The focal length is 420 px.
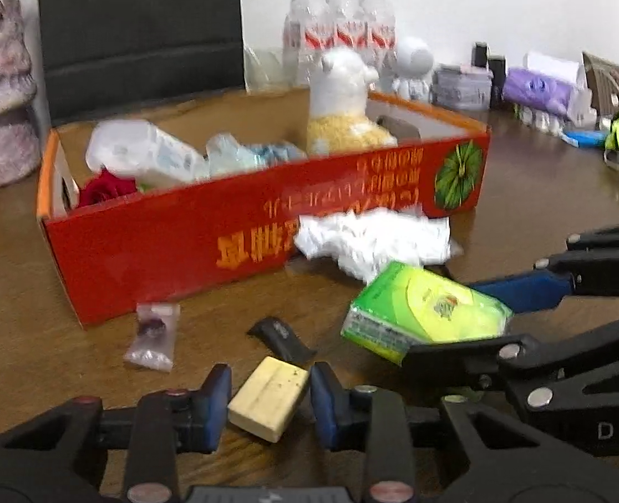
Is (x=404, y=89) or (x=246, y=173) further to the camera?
(x=404, y=89)

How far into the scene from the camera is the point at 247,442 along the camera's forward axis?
157mm

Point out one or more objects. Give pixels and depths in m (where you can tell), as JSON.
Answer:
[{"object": "red cardboard box", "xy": [186, 244], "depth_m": 0.219}, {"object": "small black packet", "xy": [280, 338], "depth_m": 0.203}, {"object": "black paper bag", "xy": [141, 11], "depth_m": 0.418}, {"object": "pale yellow block", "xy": [269, 399], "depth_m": 0.157}, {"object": "clear sachet", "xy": [155, 335]}]

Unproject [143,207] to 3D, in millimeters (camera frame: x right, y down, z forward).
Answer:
(-82, -23, 195)

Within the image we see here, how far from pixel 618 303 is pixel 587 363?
0.203 metres

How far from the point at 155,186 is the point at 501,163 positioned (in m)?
0.406

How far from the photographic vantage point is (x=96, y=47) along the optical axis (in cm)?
41.1

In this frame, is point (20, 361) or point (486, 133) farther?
point (486, 133)

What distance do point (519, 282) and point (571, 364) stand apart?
0.254 ft

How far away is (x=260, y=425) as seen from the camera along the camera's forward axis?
14.9cm

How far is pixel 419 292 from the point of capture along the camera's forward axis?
0.180 meters

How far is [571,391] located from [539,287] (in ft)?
0.281

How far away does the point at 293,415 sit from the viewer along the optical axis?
0.531ft

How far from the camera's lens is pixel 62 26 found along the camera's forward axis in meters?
0.377

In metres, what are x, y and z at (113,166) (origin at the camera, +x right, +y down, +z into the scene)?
(-0.146, -0.066, 0.284)

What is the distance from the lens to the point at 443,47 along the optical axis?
0.776 m

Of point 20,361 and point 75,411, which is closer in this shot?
point 75,411

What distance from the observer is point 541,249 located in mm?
299
